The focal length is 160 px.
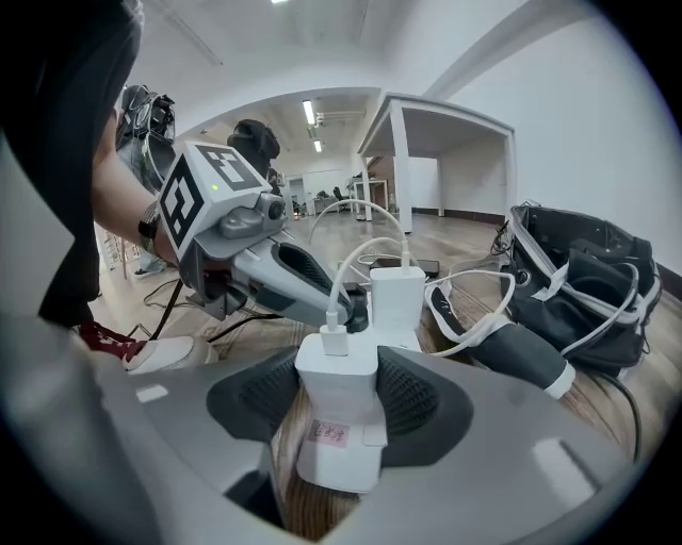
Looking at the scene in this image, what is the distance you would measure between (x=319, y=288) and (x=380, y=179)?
13.351 feet

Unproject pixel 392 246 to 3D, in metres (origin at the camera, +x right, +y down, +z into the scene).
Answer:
(0.208, -0.095, 0.614)

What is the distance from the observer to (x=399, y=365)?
0.232 feet

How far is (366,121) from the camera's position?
129.03 inches

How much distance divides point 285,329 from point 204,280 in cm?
15.0

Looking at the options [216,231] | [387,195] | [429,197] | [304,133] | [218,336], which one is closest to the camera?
[216,231]

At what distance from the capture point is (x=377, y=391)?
89mm

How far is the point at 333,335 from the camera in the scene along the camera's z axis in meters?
0.090

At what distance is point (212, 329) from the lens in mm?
226

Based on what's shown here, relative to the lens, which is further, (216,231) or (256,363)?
(216,231)

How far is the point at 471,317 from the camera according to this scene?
19.5cm

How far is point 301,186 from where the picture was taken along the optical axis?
17.163ft

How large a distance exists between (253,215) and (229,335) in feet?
0.676

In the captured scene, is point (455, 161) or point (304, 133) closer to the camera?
point (455, 161)

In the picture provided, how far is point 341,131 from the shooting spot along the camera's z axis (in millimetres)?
4500

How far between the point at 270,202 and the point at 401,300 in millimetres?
151

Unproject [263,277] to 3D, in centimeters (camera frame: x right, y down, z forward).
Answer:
(-5.4, 0.5, 10.7)
